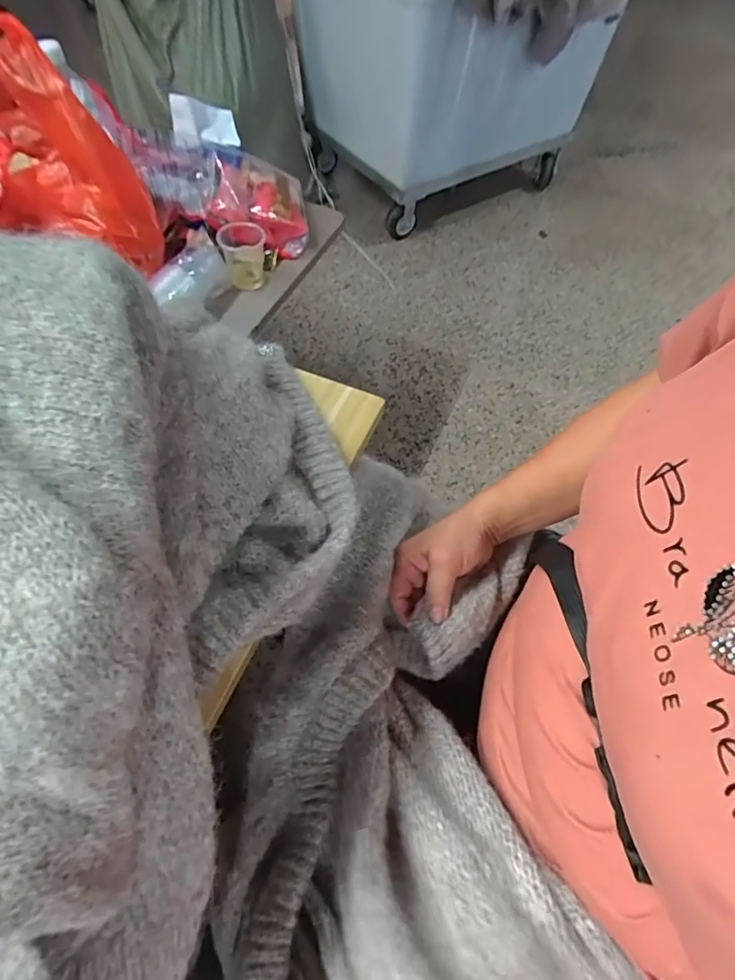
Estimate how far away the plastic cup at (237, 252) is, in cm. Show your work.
Opposite edges: (240, 221), (240, 290)
Actual span: about 10.5 cm
Apparent span = 290 - 221 = 69 px
Focal length: about 510 px
Depth = focal length * actual span / apparent span = 510 * 10.5 / 69 = 77.6 cm
